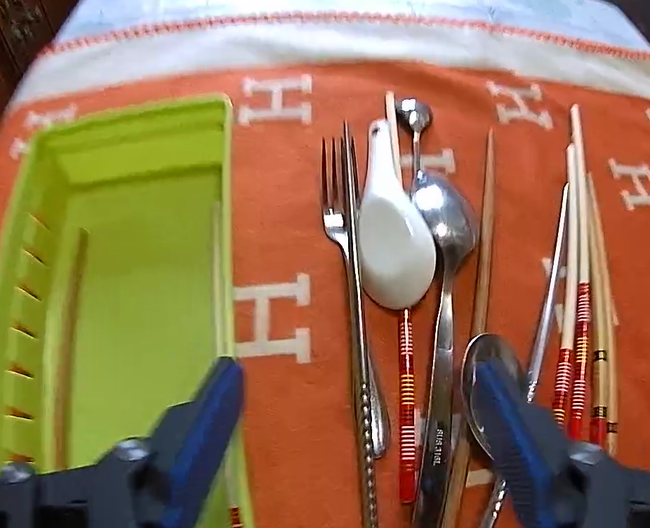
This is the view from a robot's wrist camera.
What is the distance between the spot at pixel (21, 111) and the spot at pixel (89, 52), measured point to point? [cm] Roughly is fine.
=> About 8 centimetres
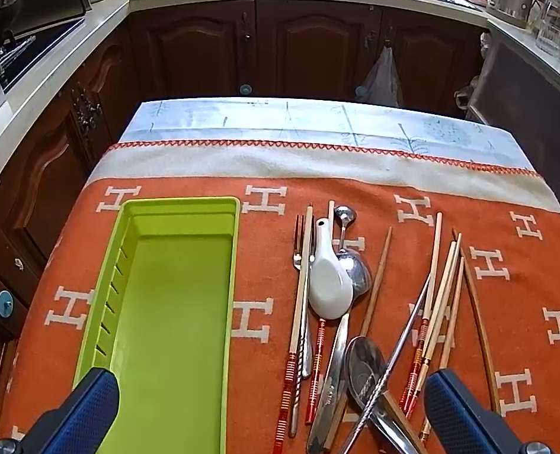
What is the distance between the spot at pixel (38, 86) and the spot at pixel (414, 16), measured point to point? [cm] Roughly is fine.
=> About 101 centimetres
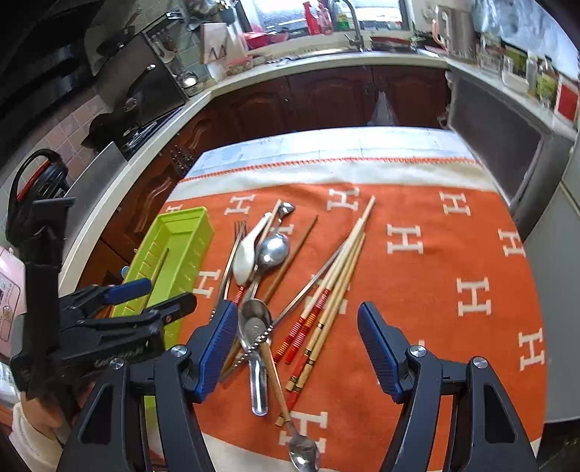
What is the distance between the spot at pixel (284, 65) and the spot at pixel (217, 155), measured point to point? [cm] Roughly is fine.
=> About 65 centimetres
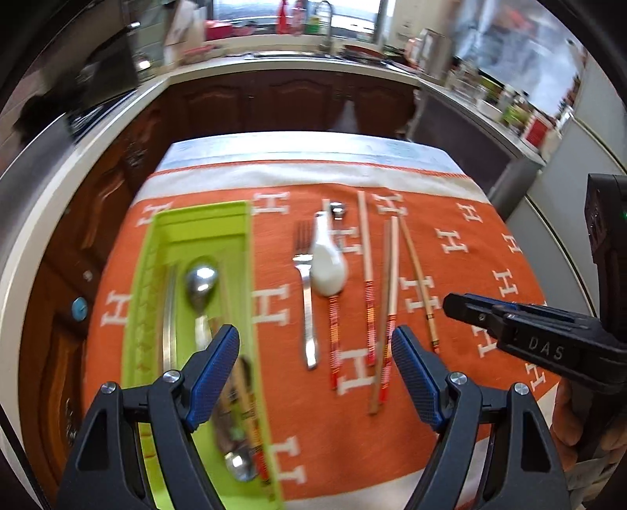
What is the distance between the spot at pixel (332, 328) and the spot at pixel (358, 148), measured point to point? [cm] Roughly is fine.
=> About 38 centimetres
